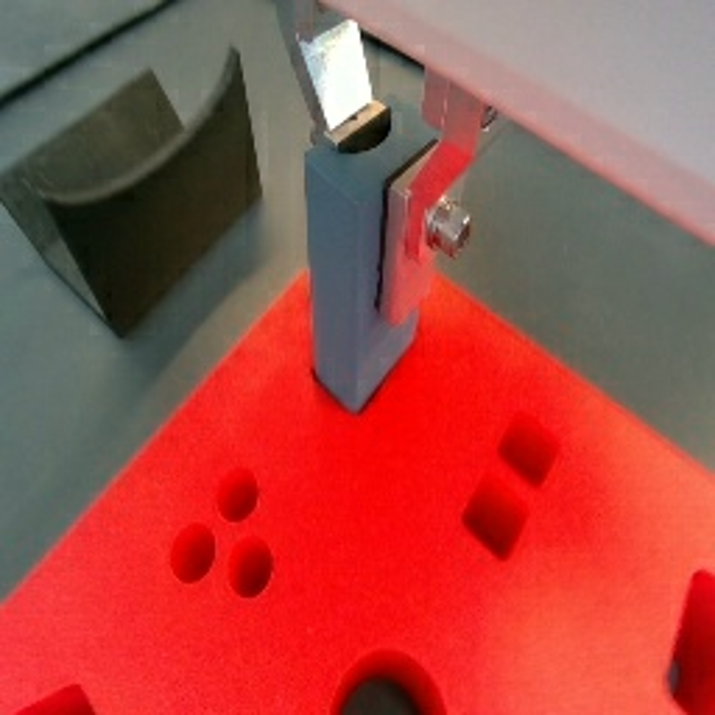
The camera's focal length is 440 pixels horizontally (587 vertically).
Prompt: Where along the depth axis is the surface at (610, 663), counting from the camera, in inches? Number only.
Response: 5.1

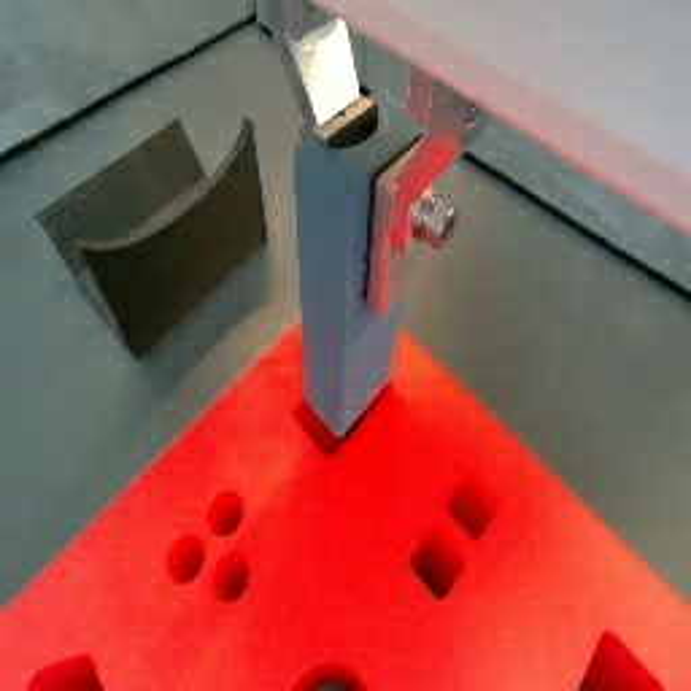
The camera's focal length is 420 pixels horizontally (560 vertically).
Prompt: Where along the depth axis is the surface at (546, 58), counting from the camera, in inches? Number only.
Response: 2.5

